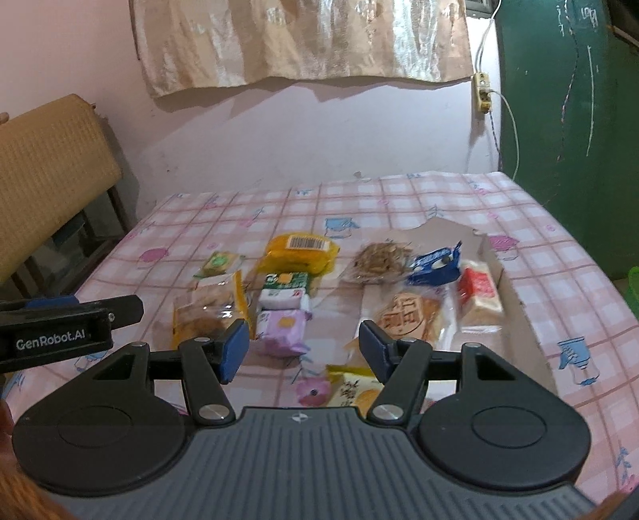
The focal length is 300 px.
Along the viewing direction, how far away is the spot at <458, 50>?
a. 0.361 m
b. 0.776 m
b
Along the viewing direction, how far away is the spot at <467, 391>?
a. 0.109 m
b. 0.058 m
b
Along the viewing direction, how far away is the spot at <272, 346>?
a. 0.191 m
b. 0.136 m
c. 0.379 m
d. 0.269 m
d
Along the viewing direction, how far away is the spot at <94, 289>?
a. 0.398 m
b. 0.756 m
a
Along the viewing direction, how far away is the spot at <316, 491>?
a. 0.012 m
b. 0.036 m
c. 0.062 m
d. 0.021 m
b
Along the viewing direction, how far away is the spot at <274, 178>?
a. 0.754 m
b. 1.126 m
b
